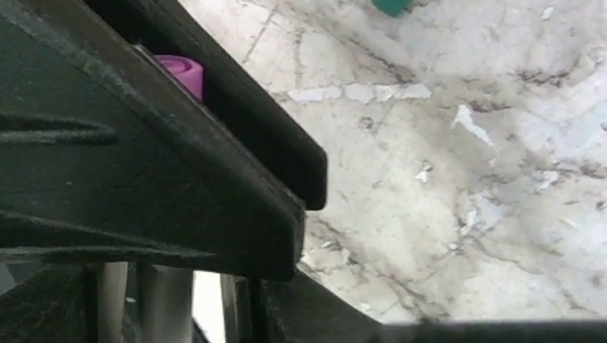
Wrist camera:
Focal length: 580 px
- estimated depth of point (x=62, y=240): 0.100 metres.
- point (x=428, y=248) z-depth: 0.241 metres.
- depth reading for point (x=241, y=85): 0.105 metres.
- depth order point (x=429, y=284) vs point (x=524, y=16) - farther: Point (x=429, y=284).
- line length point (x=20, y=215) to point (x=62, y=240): 0.011 metres.
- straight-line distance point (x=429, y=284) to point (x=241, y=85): 0.162 metres.
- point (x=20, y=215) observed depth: 0.102 metres.
